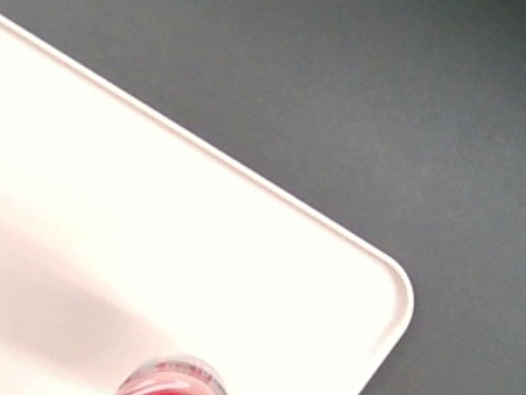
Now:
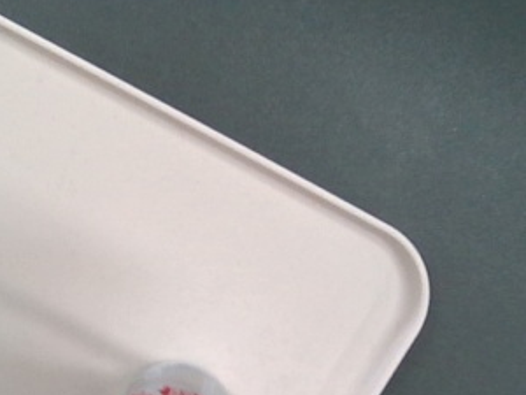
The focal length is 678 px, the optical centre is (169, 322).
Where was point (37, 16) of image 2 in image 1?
[148, 93]
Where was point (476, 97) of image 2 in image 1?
[452, 168]
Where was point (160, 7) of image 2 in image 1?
[234, 92]
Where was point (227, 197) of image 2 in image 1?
[272, 226]
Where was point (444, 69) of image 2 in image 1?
[431, 147]
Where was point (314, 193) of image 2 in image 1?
[334, 228]
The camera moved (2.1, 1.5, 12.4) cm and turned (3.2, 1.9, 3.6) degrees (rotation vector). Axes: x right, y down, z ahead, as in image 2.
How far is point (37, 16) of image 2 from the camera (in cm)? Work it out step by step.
Match in image 1: (148, 93)
Lens distortion: small
With the camera's turn undone = (148, 93) rotated by (-3.2, -1.9, -3.6) degrees = (113, 136)
Shift in y = 136 − 16 = 120 px
Pixels from centre = 136 − 322 = -186 px
Depth = (focal length × move down − pixels from centre × move ahead) ÷ shift = (678 × 1.5 − (-186) × 12.4) ÷ 120 = (1017 − (-2306.4)) ÷ 120 = 3323.4 ÷ 120 = 27.7 cm
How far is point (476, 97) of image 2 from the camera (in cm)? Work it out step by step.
Match in image 1: (452, 168)
Lens distortion: small
With the camera's turn undone = (452, 168) rotated by (-3.2, -1.9, -3.6) degrees = (414, 193)
Shift in y = 193 − 97 = 96 px
Pixels from centre = 193 − 322 = -129 px
Depth = (focal length × move down − pixels from centre × move ahead) ÷ shift = (678 × 1.5 − (-129) × 12.4) ÷ 96 = (1017 − (-1599.6)) ÷ 96 = 2616.6 ÷ 96 = 27.3 cm
